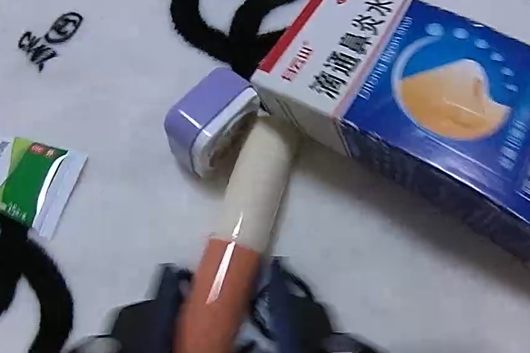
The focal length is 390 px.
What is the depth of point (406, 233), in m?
0.10
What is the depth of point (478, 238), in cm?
9.1
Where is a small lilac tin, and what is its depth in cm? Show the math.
Location: (212, 121)
Edge pixels: (176, 162), (239, 76)
Span in the image = √((239 − 176)² + (162 − 76)²) = 107 px
Physical span ≈ 3.5 cm
Depth = focal length × physical span / span in the image = 390 × 3.5 / 107 = 12.8 cm
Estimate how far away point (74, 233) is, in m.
0.13
